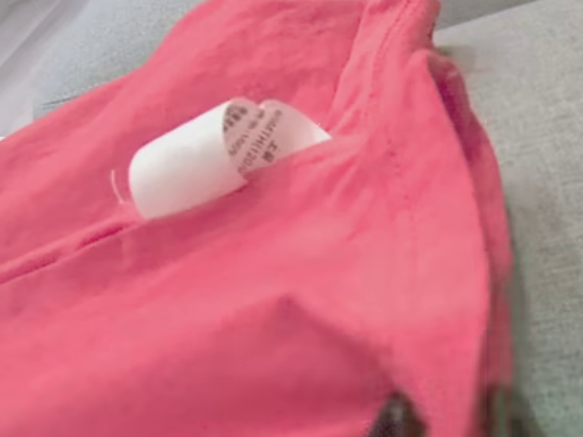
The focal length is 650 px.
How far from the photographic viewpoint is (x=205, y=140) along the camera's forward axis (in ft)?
0.503

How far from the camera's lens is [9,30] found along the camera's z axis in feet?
8.327

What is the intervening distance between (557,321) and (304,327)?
0.149 ft

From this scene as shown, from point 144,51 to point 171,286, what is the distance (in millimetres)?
378

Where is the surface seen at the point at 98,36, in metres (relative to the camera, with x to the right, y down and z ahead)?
(-0.132, -0.125, 0.540)

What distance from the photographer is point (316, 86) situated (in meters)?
0.203

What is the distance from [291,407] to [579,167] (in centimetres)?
8.7

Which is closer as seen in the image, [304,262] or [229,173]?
[304,262]

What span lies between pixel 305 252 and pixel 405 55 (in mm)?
67

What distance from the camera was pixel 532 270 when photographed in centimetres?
12.3

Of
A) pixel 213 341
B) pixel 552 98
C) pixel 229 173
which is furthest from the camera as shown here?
pixel 552 98

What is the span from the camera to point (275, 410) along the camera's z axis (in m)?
0.112

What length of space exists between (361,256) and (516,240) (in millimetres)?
35

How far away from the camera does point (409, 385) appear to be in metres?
0.096

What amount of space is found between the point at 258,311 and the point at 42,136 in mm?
142

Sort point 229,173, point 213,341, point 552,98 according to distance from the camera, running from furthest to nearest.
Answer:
point 552,98 → point 229,173 → point 213,341

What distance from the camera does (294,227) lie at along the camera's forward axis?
0.146 m

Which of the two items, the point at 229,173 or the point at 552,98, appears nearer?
the point at 229,173

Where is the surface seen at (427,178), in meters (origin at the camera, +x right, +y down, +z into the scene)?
(0.026, -0.008, 0.128)

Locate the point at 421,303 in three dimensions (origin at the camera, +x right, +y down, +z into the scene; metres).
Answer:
(0.021, 0.013, 0.105)

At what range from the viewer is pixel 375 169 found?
0.464 feet

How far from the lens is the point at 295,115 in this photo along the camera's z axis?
165 millimetres
